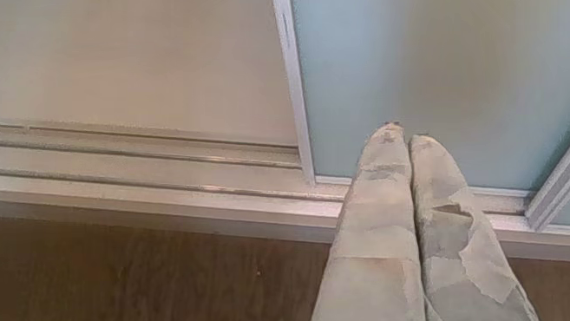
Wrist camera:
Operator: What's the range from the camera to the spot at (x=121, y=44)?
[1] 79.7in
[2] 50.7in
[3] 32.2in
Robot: 3
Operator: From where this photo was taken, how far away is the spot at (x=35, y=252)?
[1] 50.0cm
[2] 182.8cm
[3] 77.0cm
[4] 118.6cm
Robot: 3
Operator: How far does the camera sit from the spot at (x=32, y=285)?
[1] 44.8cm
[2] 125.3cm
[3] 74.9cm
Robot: 3
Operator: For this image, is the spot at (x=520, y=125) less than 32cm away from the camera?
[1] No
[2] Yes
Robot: 1
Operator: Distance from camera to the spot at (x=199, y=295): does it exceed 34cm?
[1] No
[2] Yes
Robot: 2
